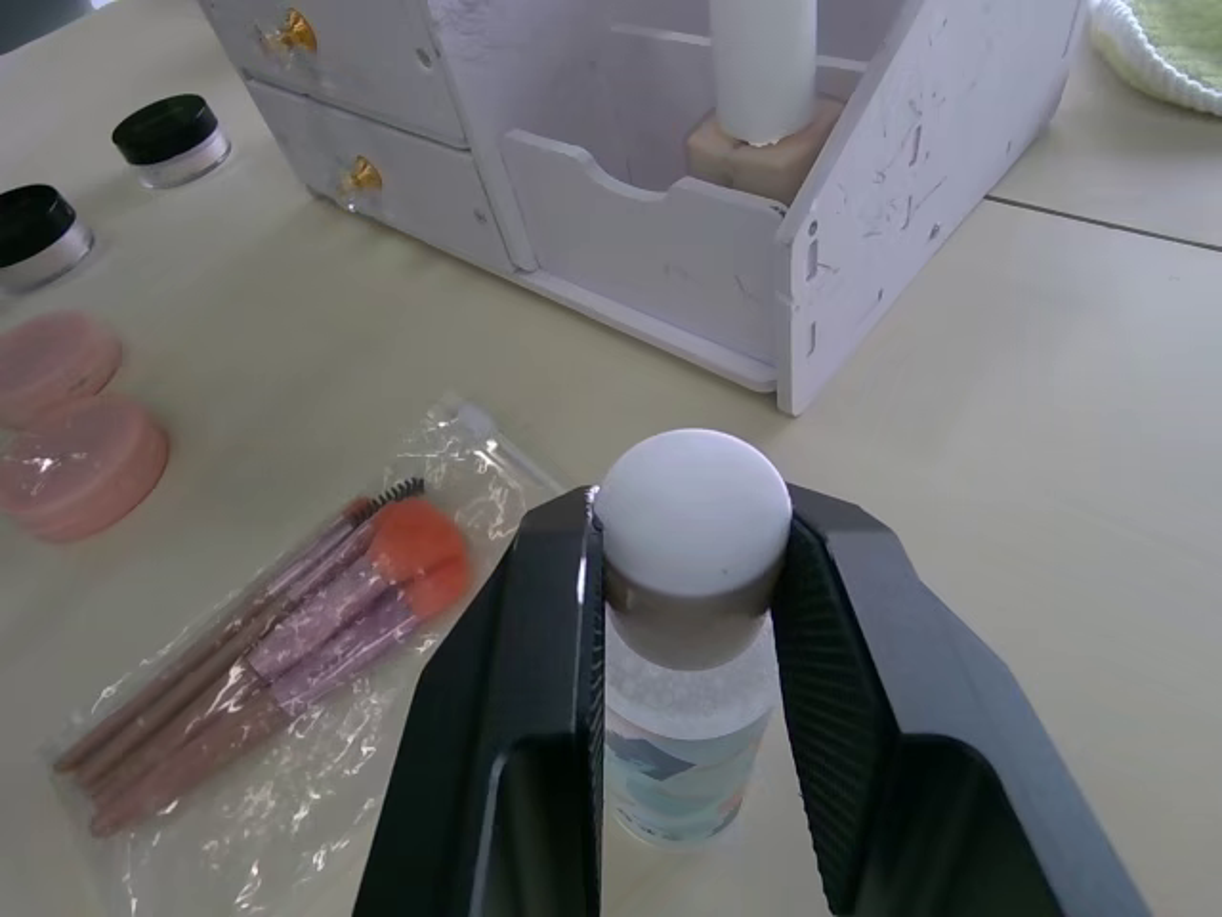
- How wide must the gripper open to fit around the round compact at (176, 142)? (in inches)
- Around 1.9 in across.
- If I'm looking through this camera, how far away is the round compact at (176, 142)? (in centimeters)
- 39.5 cm, roughly.
